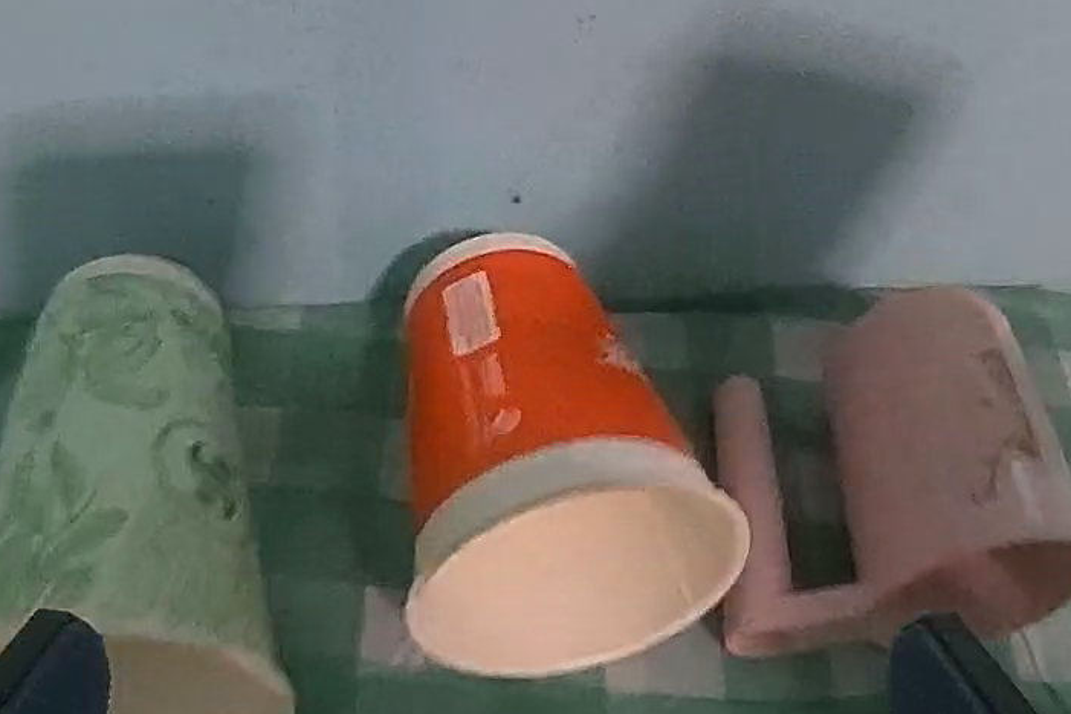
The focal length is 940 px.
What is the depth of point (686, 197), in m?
0.313
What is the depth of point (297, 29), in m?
0.248
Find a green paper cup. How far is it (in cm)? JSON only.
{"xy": [112, 509], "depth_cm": 19.1}
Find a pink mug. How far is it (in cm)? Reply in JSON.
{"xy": [952, 468], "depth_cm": 23.1}
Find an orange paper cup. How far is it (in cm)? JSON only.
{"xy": [553, 557], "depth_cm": 25.7}
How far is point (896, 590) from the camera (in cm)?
22.9
